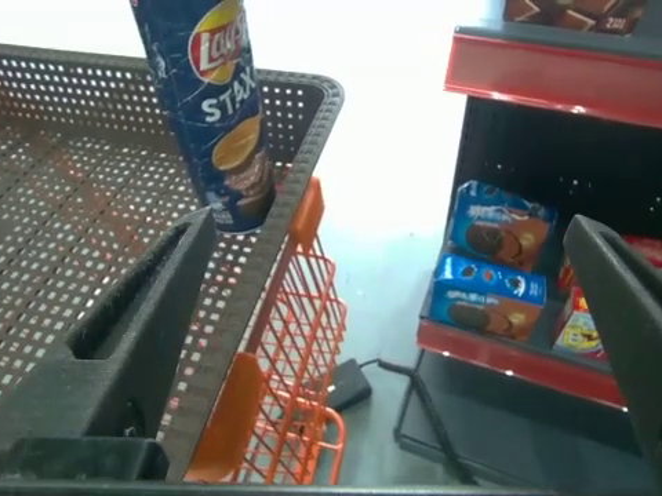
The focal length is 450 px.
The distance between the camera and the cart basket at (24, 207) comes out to 41.0 cm.
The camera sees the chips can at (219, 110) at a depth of 28.1 cm.
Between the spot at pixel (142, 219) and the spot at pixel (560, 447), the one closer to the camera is the spot at pixel (142, 219).
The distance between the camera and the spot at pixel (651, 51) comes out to 27.8 cm.
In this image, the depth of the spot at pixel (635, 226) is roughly 65.6 cm.
